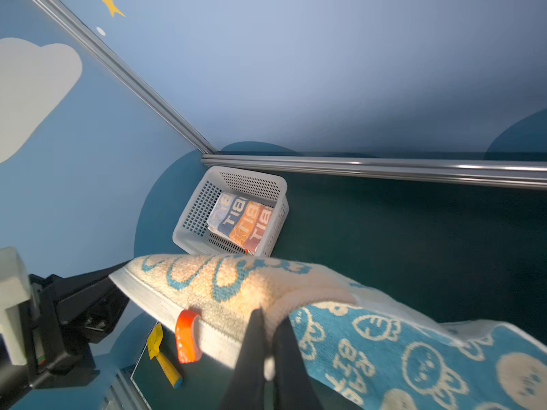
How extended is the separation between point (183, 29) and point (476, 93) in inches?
19.58

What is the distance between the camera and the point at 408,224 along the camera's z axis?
49.9cm

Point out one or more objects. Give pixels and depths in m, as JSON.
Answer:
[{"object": "white basket", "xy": [204, 209], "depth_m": 0.783}, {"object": "orange tag", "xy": [187, 335], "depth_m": 0.116}]

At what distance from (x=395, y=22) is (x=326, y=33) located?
9.0 centimetres

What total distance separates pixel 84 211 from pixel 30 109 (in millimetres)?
258

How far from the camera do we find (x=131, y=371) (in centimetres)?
72.7

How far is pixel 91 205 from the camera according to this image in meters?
0.632

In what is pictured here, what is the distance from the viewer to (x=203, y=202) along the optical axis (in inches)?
30.68

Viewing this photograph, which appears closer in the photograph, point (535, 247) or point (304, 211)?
point (535, 247)

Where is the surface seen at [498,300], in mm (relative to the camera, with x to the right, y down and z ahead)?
(355, 141, 389)

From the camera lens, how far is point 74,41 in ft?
1.786

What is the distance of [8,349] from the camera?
0.182 m

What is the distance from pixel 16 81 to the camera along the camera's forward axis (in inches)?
19.25

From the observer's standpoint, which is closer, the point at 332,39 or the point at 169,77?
the point at 332,39

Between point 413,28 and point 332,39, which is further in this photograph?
point 332,39

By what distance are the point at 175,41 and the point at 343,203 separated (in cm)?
51.5

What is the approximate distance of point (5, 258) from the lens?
156mm

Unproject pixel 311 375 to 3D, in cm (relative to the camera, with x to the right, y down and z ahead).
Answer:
(2.3, 10.0, 15.1)
